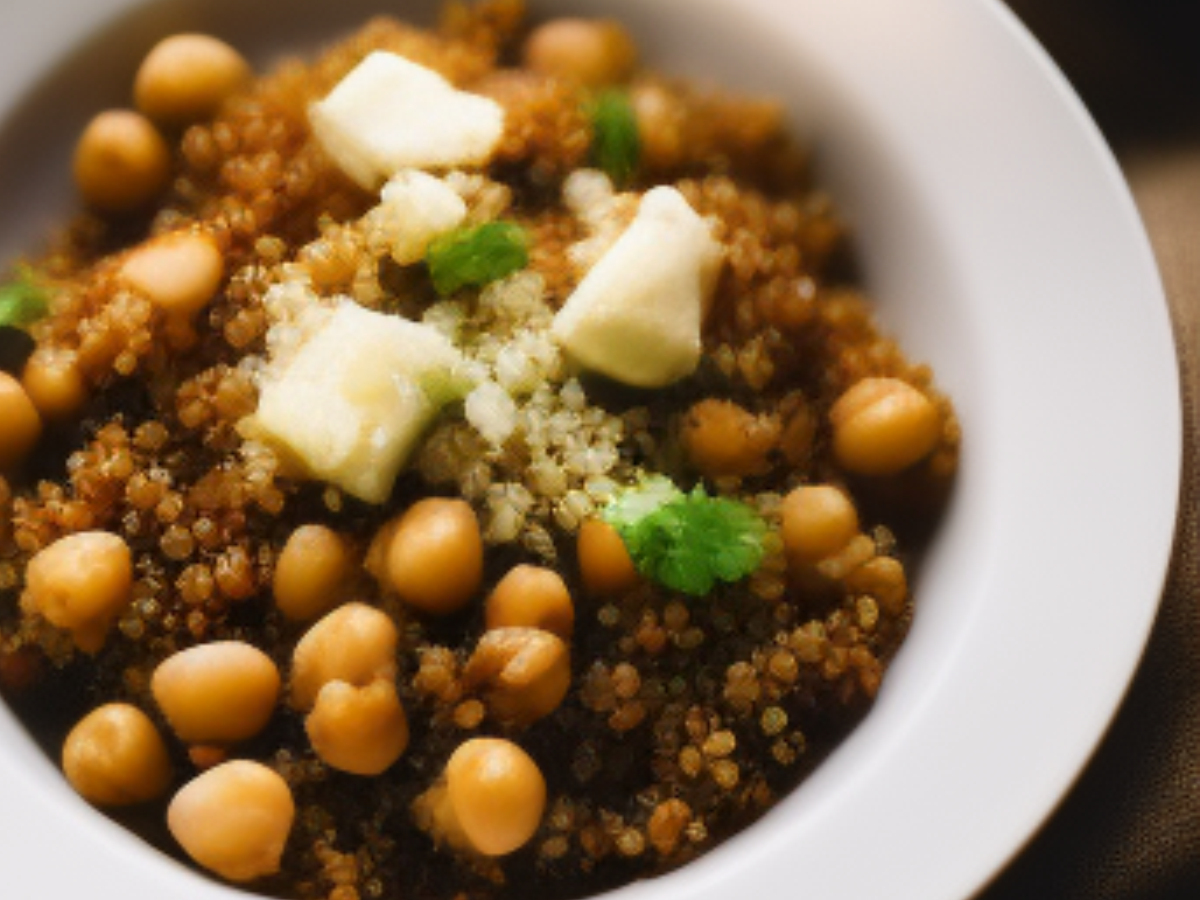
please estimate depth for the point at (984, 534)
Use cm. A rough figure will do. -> 32
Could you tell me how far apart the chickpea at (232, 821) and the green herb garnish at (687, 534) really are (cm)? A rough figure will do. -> 6
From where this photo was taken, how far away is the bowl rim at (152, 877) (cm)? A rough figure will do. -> 30
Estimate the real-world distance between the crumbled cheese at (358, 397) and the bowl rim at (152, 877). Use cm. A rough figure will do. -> 6
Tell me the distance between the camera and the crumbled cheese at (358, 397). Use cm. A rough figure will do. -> 31
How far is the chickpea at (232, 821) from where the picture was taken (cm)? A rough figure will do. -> 30
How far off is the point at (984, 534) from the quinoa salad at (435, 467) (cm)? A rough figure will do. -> 7
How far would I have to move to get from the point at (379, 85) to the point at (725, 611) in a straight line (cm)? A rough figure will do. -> 8
